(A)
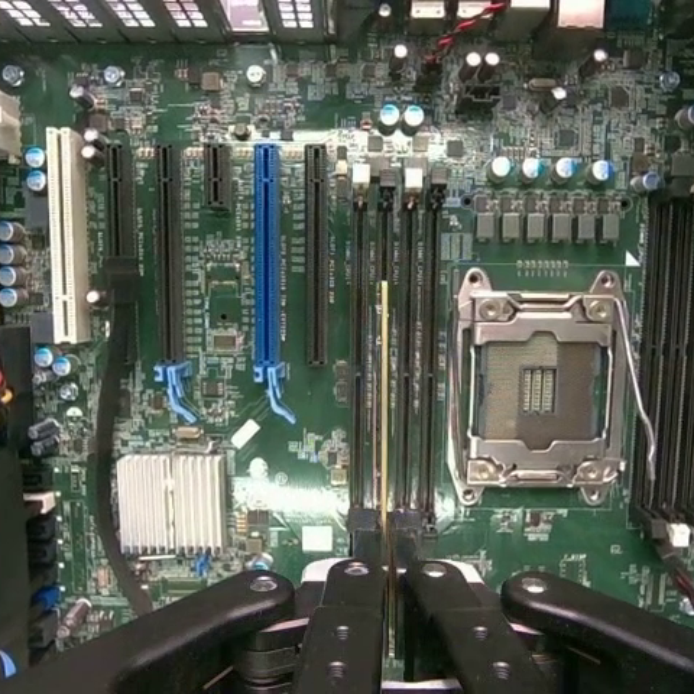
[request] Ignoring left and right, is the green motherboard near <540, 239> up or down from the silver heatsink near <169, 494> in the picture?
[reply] up
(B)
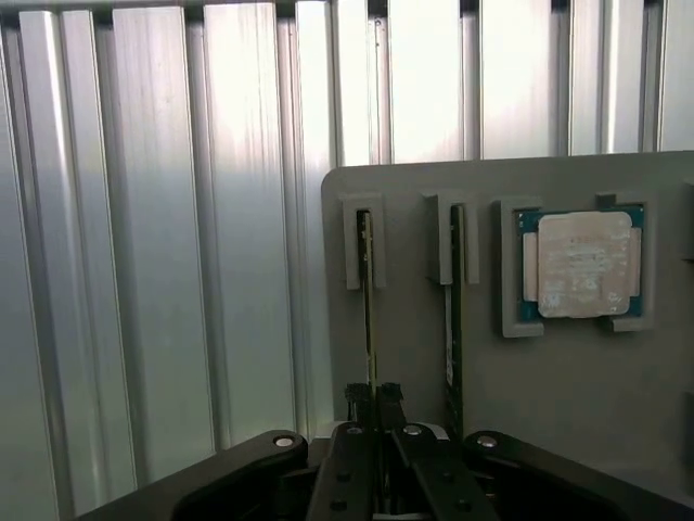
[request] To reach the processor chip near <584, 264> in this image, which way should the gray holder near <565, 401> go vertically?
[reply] up
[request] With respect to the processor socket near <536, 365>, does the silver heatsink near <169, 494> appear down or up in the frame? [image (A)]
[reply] down
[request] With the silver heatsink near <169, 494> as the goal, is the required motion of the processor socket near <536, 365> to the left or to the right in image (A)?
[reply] left
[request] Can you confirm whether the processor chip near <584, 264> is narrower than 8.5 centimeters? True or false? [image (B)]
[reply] True.
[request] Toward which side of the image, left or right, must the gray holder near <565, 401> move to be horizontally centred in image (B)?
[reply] left
